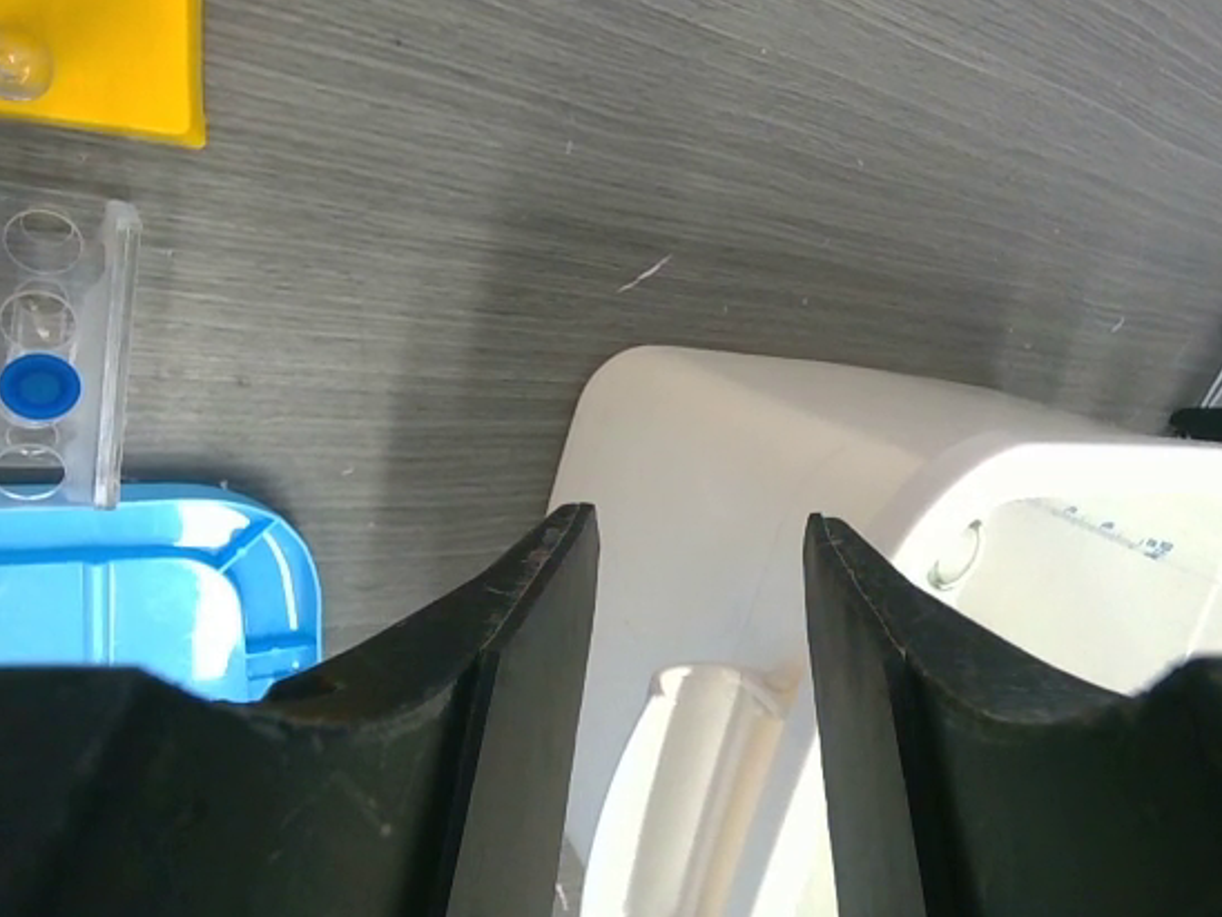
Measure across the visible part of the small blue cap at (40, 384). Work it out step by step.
Actual size ≈ 1.6 cm
Edge pixels: (40, 353), (40, 420)
Size in the image = 420 − 353 = 67 px
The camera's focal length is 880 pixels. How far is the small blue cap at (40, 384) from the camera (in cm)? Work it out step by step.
Depth = focal length × actual size / size in the image = 880 × 1.6 / 67 = 21.0 cm
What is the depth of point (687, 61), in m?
0.313
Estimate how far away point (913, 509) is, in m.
0.184
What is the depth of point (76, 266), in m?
0.208
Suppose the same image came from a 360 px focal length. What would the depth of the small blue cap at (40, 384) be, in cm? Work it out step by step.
Depth = focal length × actual size / size in the image = 360 × 1.6 / 67 = 8.6 cm
